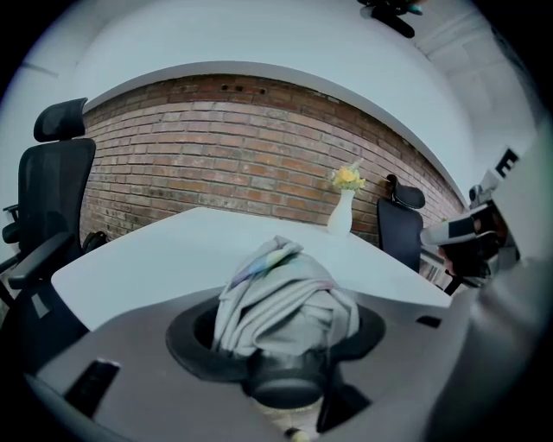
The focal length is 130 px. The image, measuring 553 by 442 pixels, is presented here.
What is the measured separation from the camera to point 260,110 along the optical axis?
517 millimetres

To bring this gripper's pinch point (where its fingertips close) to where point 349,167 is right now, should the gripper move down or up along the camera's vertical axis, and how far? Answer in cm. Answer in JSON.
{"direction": "up", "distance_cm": 26.3}

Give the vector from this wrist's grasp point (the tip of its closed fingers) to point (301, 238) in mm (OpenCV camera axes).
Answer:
(77, 9, 328)

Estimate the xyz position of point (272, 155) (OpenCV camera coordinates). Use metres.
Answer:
(-0.017, -0.305, 0.578)

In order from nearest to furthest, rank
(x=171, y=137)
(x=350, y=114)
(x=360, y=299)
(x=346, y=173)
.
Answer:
(x=360, y=299)
(x=346, y=173)
(x=171, y=137)
(x=350, y=114)

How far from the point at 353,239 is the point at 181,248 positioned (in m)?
0.630

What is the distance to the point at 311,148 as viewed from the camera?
1.916ft

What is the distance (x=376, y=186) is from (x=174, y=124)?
118.0cm

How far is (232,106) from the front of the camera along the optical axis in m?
0.499

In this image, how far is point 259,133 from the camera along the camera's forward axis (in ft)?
1.793

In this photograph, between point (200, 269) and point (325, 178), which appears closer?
point (200, 269)

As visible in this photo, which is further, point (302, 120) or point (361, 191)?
point (361, 191)

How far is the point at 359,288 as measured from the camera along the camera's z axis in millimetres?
212

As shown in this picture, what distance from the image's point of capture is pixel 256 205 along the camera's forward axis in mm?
627

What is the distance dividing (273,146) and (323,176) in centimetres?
28.9

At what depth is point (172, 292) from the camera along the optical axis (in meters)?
0.132

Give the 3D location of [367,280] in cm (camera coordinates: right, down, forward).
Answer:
(20.2, 13.4, 24.0)

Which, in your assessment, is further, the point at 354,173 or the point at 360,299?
the point at 354,173

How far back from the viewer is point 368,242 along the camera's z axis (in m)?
0.751

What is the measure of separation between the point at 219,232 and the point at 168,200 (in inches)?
18.89

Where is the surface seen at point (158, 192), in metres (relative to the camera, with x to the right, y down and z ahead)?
(-0.633, -0.153, 0.555)

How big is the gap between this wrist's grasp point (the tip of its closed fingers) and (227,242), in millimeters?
241

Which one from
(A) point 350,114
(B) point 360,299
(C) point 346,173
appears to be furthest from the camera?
(A) point 350,114

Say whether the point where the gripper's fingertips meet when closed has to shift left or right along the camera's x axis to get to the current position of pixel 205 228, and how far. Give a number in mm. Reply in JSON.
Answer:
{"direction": "left", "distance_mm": 221}

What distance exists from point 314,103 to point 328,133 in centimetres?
18.1

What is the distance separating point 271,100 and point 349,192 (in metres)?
0.578

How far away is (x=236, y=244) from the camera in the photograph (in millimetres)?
309
